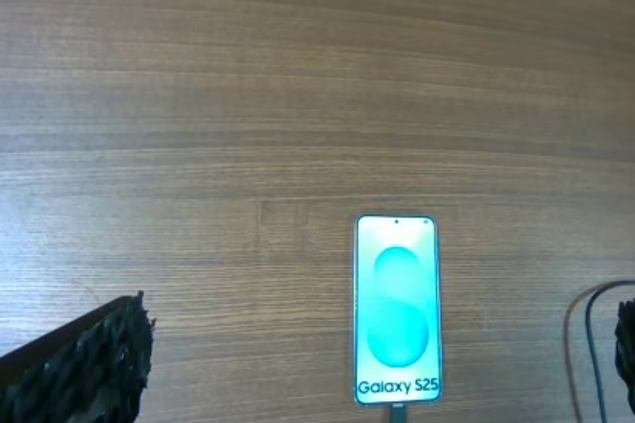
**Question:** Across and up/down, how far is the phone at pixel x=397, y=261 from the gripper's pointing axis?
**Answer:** 0.4 cm right / 19.5 cm down

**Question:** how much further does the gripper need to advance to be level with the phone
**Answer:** about 26.2 cm

